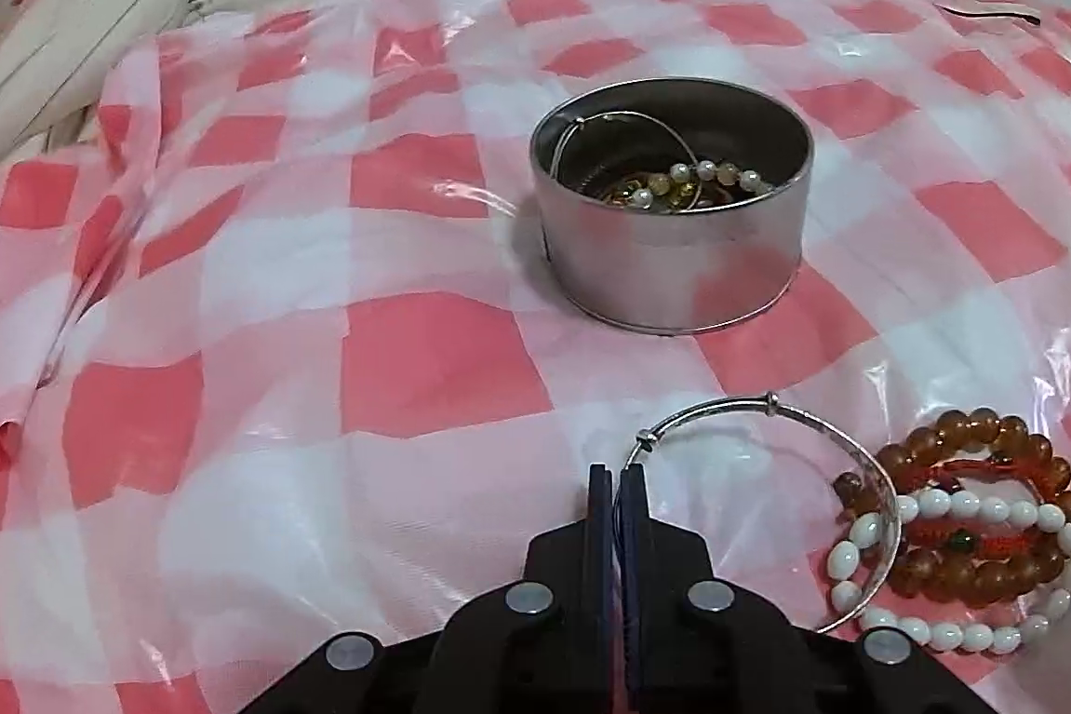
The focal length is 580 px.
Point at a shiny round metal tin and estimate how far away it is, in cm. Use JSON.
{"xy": [672, 217], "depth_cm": 15.8}
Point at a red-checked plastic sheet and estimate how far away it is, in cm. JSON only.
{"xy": [386, 347], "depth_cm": 15.0}
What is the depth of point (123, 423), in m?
0.130
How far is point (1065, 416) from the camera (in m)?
0.145
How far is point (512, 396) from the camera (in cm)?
15.0
